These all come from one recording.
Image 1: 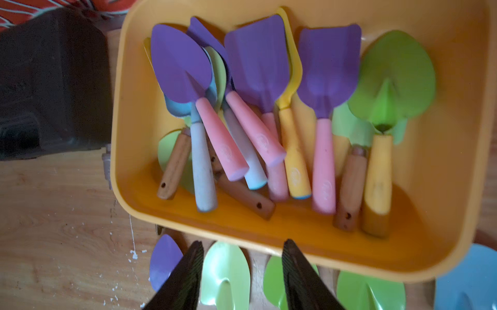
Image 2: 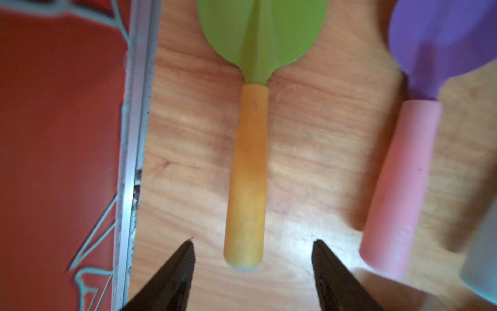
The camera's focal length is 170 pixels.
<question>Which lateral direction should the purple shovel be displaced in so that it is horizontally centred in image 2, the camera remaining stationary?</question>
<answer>left</answer>
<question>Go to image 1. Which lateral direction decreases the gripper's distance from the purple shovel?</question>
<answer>right</answer>
